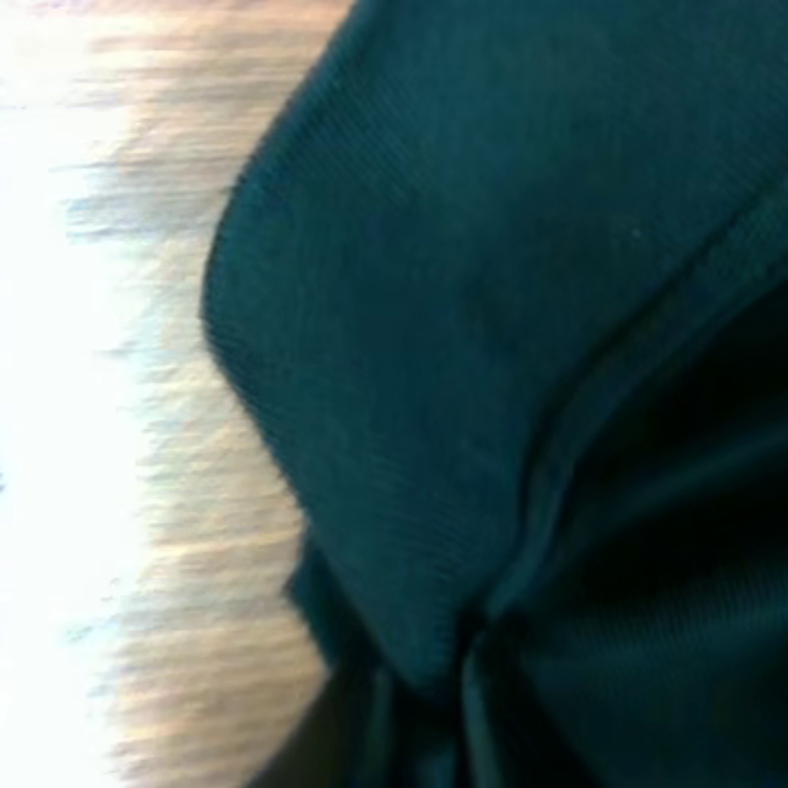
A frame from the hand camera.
| the dark garment seen at [668, 287] up/down from approach axis (gripper frame) | up: 0.041 metres |
| remaining stroke from the jaw tips to the dark garment seen at [668, 287] | 0.028 metres |
| the dark garment seen at [668, 287] horizontal side vs hand | right |
